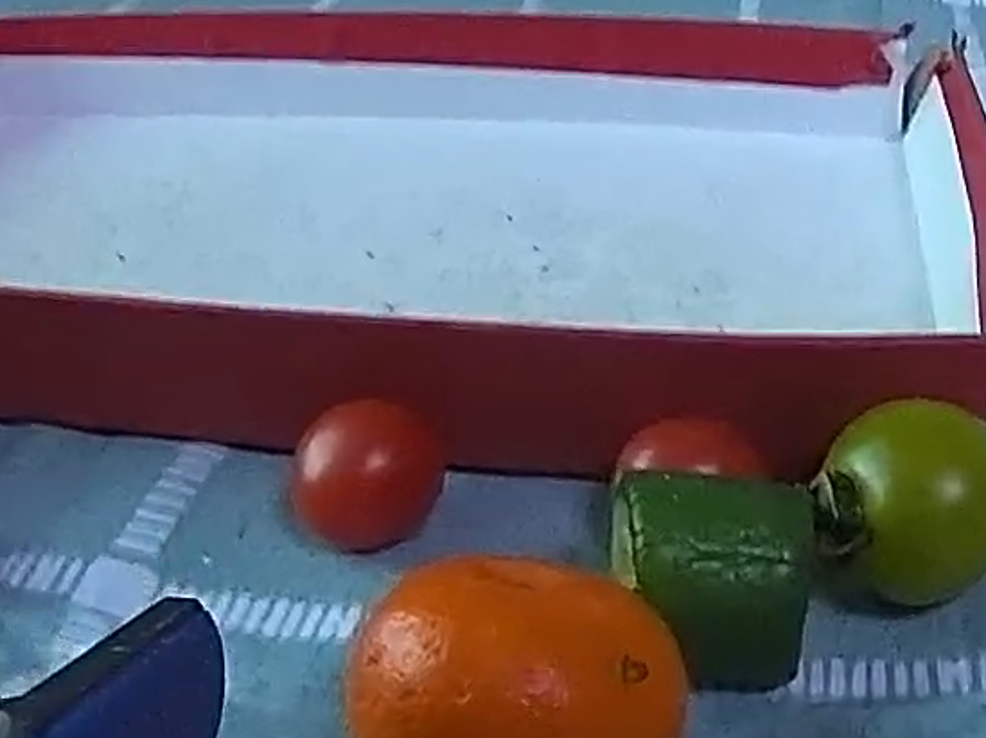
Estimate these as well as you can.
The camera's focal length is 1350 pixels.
1. A gripper sweeps horizontally across the image from the left edge to the right edge. Which does it pass first, the green tomato at [922, 500] or the red tomato at [369, 473]?
the red tomato
2. Would moving the green block at [715, 571] a bit to the right, as the camera sees it, bring it sideways closer to the red tomato at [369, 473]?
no
3. Would a hand coming straight in from the left edge of the frame pass the green block at [715, 571]'s horizontal position before reaching the green tomato at [922, 500]'s?
yes
